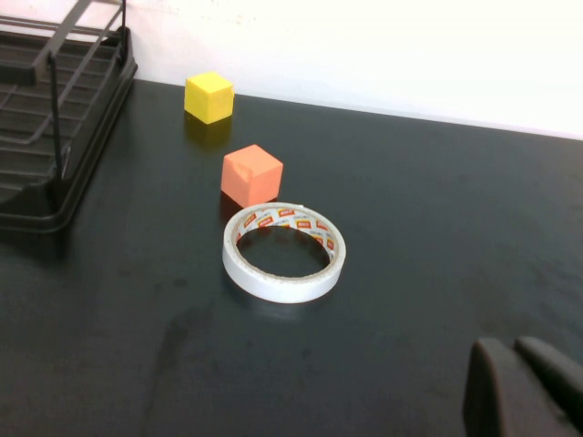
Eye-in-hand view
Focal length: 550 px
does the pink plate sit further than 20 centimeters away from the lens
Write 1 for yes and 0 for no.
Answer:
I can't tell, because I don't see any pink plate.
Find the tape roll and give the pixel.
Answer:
(284, 250)
